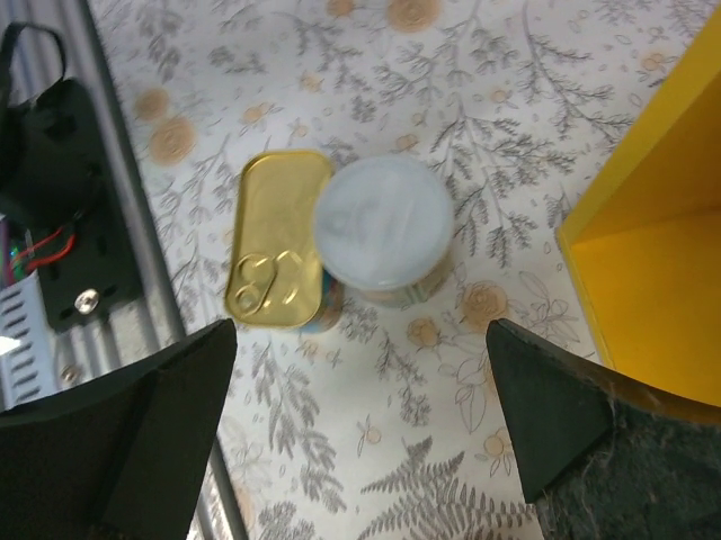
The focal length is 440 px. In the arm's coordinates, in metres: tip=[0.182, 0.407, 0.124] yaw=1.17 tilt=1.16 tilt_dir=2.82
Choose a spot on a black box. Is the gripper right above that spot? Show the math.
Black box: pixel (56, 191)
Going straight down, the gripper lands at: (403, 360)
Gap right in the picture: about -0.220 m
Gap up in the picture: about 0.110 m
Picture right, in the arm's axes = (cos(yaw), sin(yaw)) = (cos(1.17), sin(1.17)) = (0.390, 0.921)
Picture up, in the arm's axes = (-sin(yaw), cos(yaw)) = (-0.921, 0.390)
Move = gap right * picture right + gap up * picture up = -0.220 * (0.390, 0.921) + 0.110 * (-0.921, 0.390) = (-0.187, -0.160) m
Goal = tip + move = (0.182, 0.407) + (-0.187, -0.160) = (-0.005, 0.247) m
Distance to move = sqrt((-0.187)^2 + (-0.160)^2) = 0.246 m
Lined up (within 0.02 m)? 0.246 >= 0.02, so no
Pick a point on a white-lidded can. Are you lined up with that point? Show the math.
White-lidded can: pixel (383, 231)
Going straight down, the gripper lands at: (403, 360)
Gap right in the picture: about 0.000 m
Gap up in the picture: about 0.054 m
Picture right, in the arm's axes = (cos(yaw), sin(yaw)) = (cos(1.17), sin(1.17)) = (0.390, 0.921)
Picture up, in the arm's axes = (-sin(yaw), cos(yaw)) = (-0.921, 0.390)
Move = gap right * picture right + gap up * picture up = 0.000 * (0.390, 0.921) + 0.054 * (-0.921, 0.390) = (-0.050, 0.021) m
Goal = tip + move = (0.182, 0.407) + (-0.050, 0.021) = (0.132, 0.428) m
Distance to move = sqrt((-0.050)^2 + 0.021^2) = 0.054 m
Lined up (within 0.02 m)? 0.054 >= 0.02, so no
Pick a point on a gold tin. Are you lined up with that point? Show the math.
Gold tin: pixel (276, 242)
Going straight down, the gripper lands at: (403, 360)
Gap right in the picture: about -0.061 m
Gap up in the picture: about 0.060 m
Picture right, in the arm's axes = (cos(yaw), sin(yaw)) = (cos(1.17), sin(1.17)) = (0.390, 0.921)
Picture up, in the arm's axes = (-sin(yaw), cos(yaw)) = (-0.921, 0.390)
Move = gap right * picture right + gap up * picture up = -0.061 * (0.390, 0.921) + 0.060 * (-0.921, 0.390) = (-0.079, -0.033) m
Goal = tip + move = (0.182, 0.407) + (-0.079, -0.033) = (0.103, 0.374) m
Distance to move = sqrt((-0.079)^2 + (-0.033)^2) = 0.086 m
Lined up (within 0.02 m)? 0.086 >= 0.02, so no
